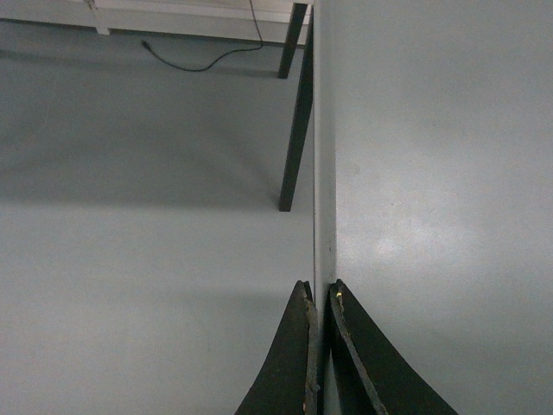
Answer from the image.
<question>Can you tell if the surface at <388, 170> is more than 0.2 meters away from the camera?</question>
<answer>No</answer>
<question>Not the pixel distance, the real one: how far is the surface at <477, 119> from the surface at <383, 72>?</question>
<answer>0.039 meters</answer>
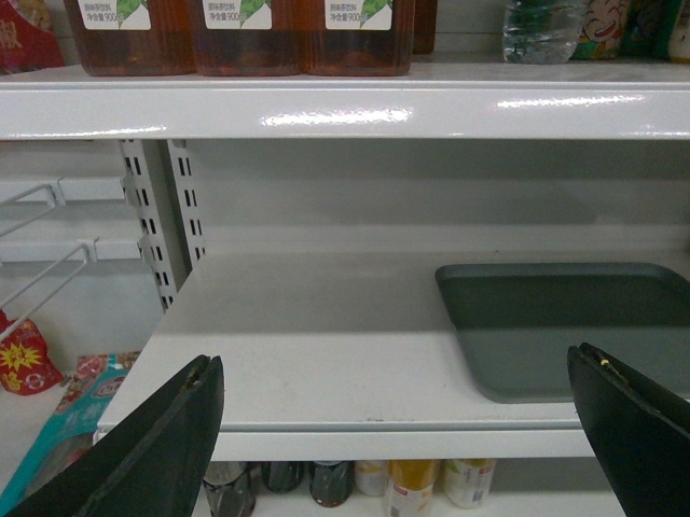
<question>Can you tell if the surface at <9, 483> is more than 0.4 meters away from the camera?</question>
<answer>Yes</answer>
<question>Not the pixel distance, the real one: how far is the surface at <323, 433> from the surface at <336, 121>?</question>
<answer>0.277 meters</answer>
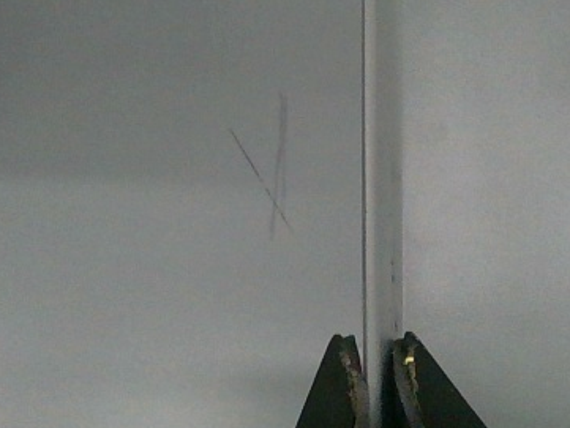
<question>Can you tell if the surface at <499, 244> is more than 0.2 meters away from the camera?</question>
<answer>No</answer>
<question>Not the pixel distance, the real one: how far is the surface at <509, 21> from the surface at <539, 3>?</question>
<answer>0.009 meters</answer>
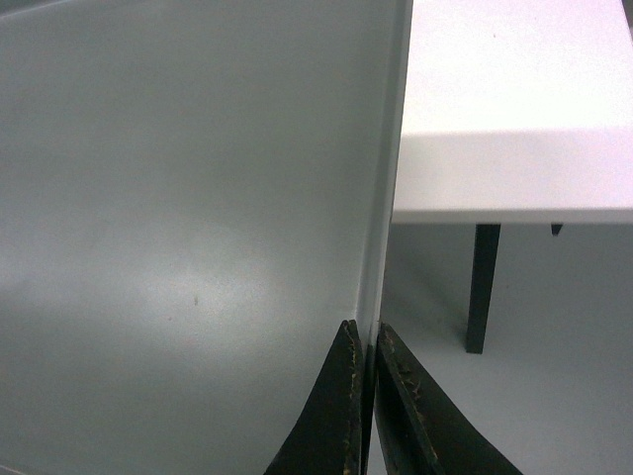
<question>Can you tell if the counter seen at <514, 99> is more than 0.2 meters away from the camera?</question>
<answer>Yes</answer>
<question>Not the pixel distance, the real one: how far is the surface at <183, 457> from the counter seen at <514, 99>?</question>
<answer>0.333 meters</answer>
